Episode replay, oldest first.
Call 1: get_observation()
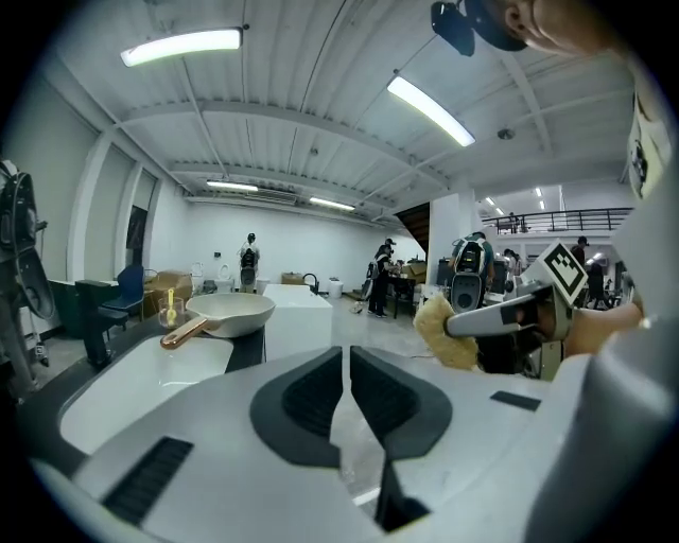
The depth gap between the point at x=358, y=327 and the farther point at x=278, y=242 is 187cm.
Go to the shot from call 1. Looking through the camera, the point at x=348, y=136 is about 183cm away.
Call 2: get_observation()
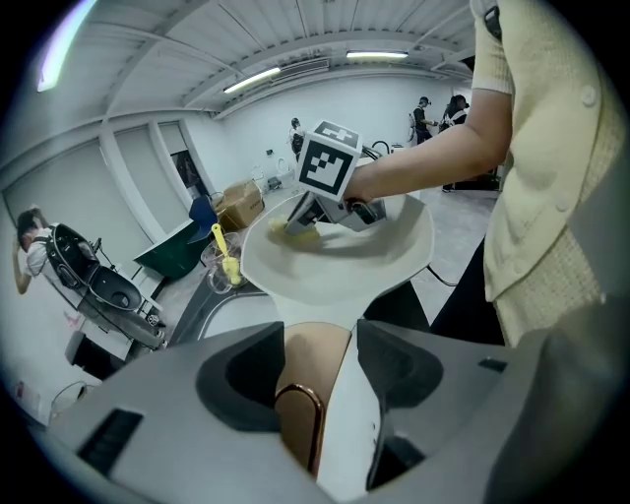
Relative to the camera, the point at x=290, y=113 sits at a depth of 309cm.
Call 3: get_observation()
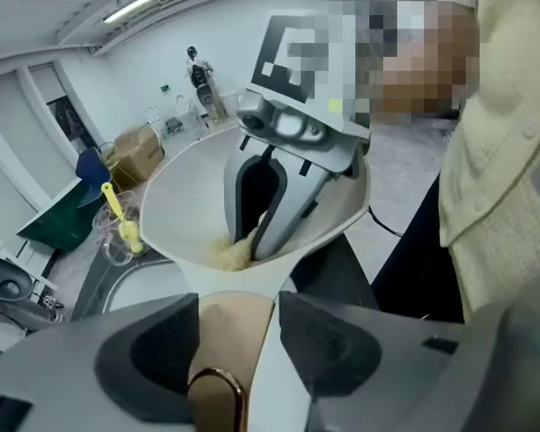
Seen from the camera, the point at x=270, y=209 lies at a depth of 14cm.
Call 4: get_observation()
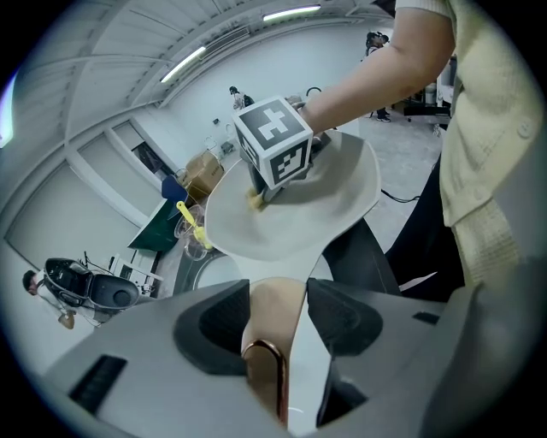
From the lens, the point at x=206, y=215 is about 23cm away.
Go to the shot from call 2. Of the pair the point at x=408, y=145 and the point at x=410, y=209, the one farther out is the point at x=408, y=145.
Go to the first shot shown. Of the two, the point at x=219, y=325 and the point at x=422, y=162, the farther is the point at x=422, y=162.
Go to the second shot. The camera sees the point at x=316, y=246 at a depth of 30cm.
